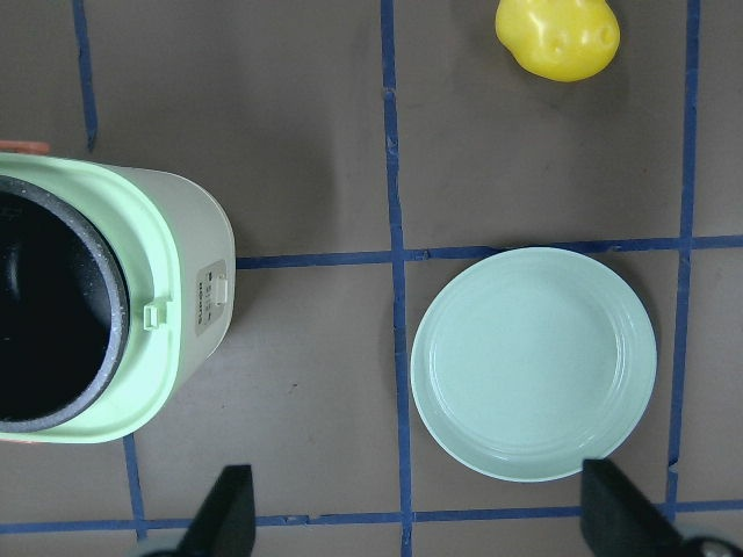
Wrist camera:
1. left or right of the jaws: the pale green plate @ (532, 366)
Right for the pale green plate @ (532, 366).
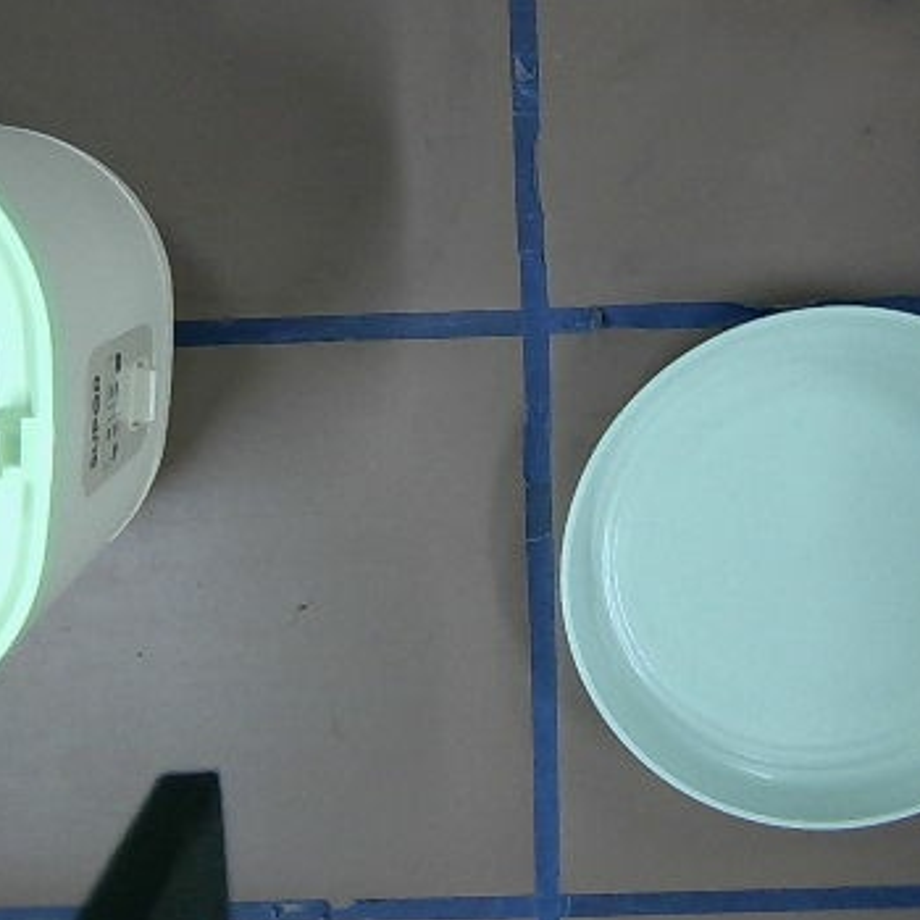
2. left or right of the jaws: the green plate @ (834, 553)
Right for the green plate @ (834, 553).
